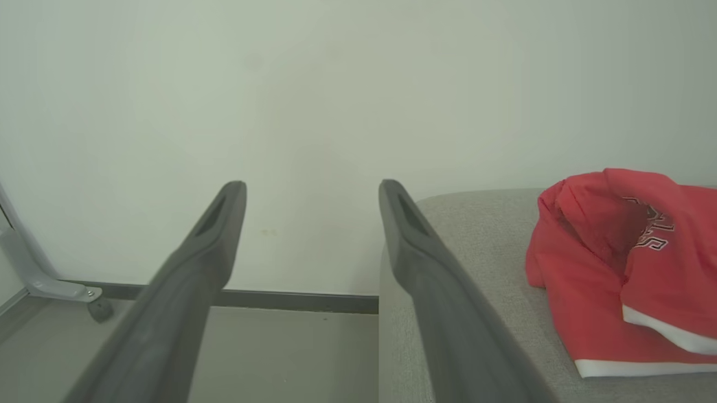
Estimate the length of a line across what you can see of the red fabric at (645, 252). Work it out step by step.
True size ≈ 13.2 cm
Edges: (644, 362), (647, 173)
Size in the image = √((647 - 644)² + (362 - 173)²) = 189 px
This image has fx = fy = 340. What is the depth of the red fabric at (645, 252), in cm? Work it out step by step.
Distance from the camera = focal length × true size / size in the image = 340 × 13.2 / 189 = 23.7 cm
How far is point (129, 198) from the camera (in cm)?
71.2
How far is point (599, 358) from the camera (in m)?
0.233
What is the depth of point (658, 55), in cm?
43.8
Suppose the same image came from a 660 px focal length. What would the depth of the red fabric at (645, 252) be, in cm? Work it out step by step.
Distance from the camera = focal length × true size / size in the image = 660 × 13.2 / 189 = 46.1 cm
